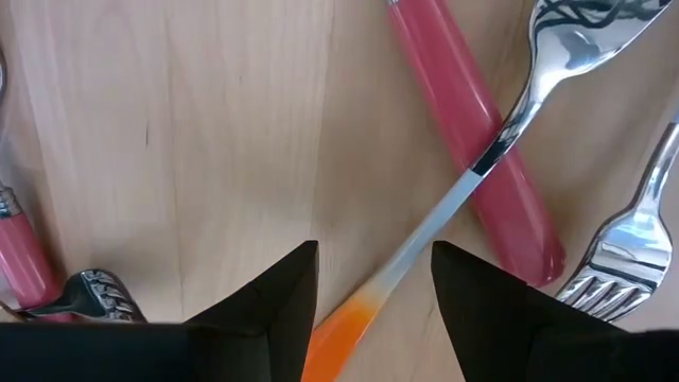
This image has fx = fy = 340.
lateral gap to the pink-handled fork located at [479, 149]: 2.7 centimeters to the right
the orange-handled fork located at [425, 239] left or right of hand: Right
